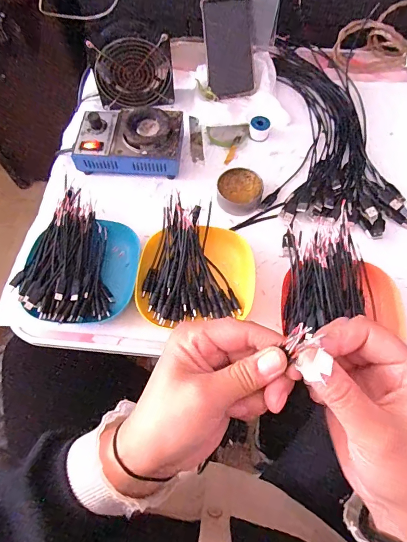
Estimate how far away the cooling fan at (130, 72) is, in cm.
56.9
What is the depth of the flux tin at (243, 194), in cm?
52.2
